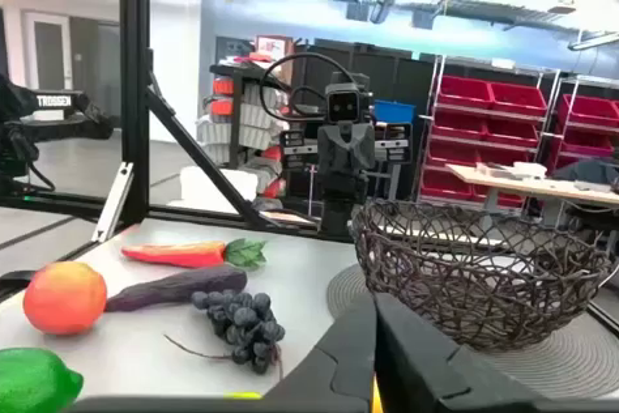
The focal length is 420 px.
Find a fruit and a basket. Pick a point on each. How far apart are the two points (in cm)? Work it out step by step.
Fruit: at (64, 298), depth ≈ 37.6 cm
Basket: at (498, 276), depth ≈ 39.5 cm
Gap in the image plane ≈ 39.6 cm
Depth gap = 39.5 - 37.6 = 1.9 cm
Distance = √(gap in the image plane² + depth gap²) = √(39.6² + 1.9²) = 39.6 cm
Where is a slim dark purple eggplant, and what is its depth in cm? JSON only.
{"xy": [173, 289], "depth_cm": 47.5}
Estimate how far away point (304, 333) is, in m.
0.461
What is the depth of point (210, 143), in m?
2.660
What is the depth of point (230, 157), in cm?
266.5
